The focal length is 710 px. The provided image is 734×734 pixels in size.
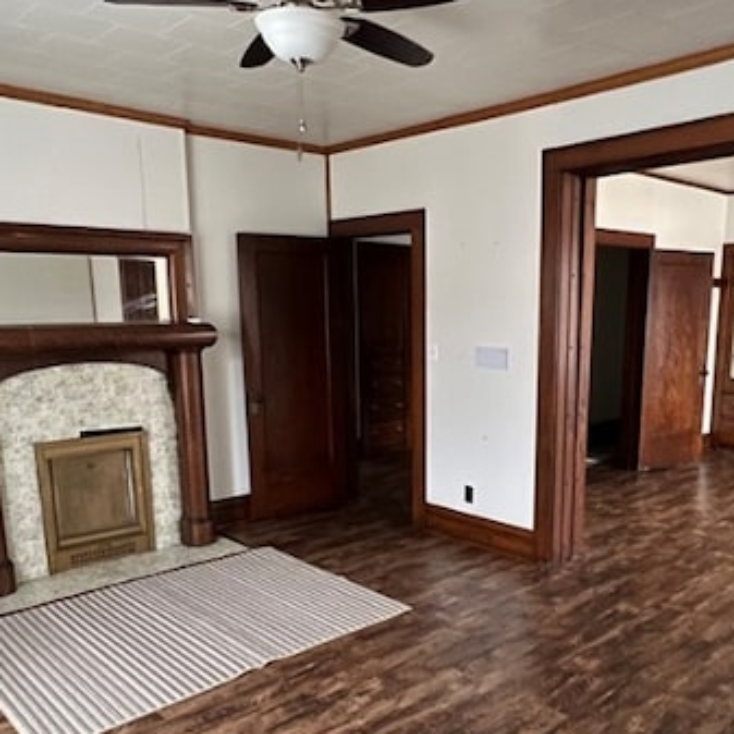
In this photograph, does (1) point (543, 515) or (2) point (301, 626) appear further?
(1) point (543, 515)

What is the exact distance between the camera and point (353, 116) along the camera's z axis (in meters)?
4.79

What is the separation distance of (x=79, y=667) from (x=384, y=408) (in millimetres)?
4678

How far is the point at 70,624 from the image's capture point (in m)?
3.69

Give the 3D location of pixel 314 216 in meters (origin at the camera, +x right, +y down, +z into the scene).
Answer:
(-0.38, -1.13, 5.77)

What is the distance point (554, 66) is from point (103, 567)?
3908mm

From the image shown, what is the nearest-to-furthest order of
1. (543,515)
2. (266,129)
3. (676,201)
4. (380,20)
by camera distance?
1. (380,20)
2. (543,515)
3. (266,129)
4. (676,201)

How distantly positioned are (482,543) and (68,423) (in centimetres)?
275

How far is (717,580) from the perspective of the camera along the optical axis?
3.90m

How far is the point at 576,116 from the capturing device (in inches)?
161

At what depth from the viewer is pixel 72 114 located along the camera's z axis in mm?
4551

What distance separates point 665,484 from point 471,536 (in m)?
2.37

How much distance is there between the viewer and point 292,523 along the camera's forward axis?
5327 millimetres

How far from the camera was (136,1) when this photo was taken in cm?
237

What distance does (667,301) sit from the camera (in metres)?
6.54

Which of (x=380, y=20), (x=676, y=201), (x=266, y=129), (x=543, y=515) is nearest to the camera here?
(x=380, y=20)

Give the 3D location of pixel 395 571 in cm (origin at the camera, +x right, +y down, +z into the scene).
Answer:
(18, 128, 425)

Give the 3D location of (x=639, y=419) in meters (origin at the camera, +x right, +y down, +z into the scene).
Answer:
(2.62, 0.52, 6.53)

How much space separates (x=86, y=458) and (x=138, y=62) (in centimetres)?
231

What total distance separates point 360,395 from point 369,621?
3.93 meters

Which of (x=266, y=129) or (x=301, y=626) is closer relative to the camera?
(x=301, y=626)

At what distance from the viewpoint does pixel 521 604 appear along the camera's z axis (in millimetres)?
3703
